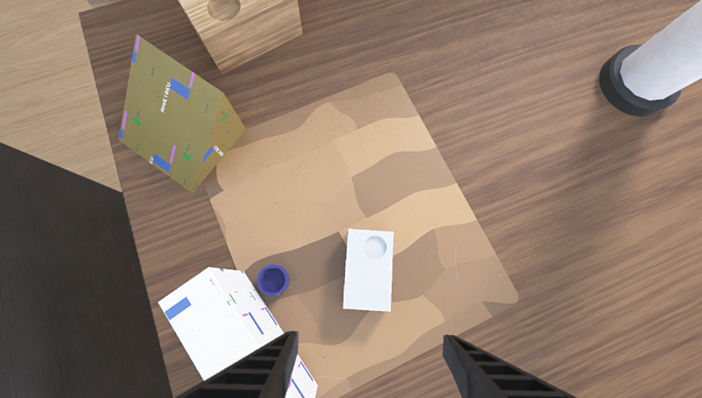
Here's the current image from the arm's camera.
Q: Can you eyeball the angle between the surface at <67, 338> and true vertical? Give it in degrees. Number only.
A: 0
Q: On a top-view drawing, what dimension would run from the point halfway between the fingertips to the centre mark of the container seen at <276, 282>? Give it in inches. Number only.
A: 3.5
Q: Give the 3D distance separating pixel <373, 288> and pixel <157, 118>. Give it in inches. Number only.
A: 11.4
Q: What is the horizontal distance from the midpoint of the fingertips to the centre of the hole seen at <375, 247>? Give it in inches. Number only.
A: 2.6
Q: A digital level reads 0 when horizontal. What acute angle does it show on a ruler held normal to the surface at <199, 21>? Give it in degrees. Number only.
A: 90
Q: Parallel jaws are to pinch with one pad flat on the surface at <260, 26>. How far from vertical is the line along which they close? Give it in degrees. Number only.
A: 90
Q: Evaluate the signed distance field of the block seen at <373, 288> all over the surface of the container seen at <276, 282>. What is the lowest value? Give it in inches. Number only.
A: 2.3
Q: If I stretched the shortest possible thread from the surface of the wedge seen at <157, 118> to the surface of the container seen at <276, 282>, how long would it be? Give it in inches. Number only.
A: 4.8
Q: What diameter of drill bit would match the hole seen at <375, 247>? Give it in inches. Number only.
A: 0.9
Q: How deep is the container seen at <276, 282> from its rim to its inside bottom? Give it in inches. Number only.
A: 0.4
